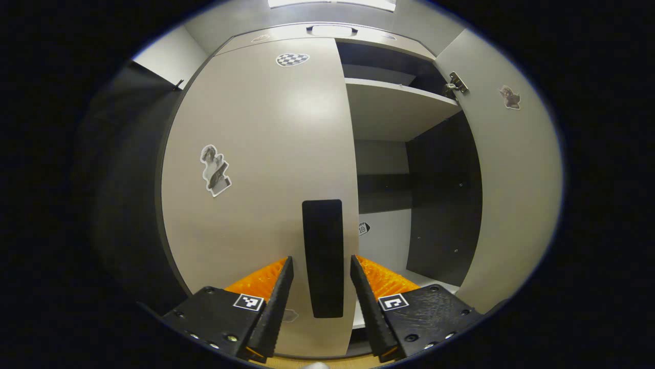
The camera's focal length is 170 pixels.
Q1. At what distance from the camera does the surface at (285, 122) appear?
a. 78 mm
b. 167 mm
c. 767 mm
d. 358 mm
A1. b

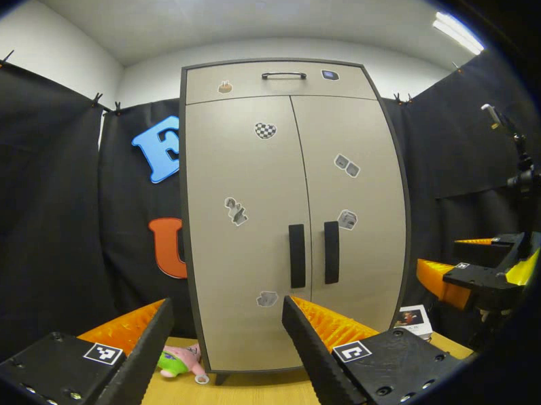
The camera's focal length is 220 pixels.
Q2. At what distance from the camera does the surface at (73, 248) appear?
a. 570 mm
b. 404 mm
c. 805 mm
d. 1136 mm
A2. a

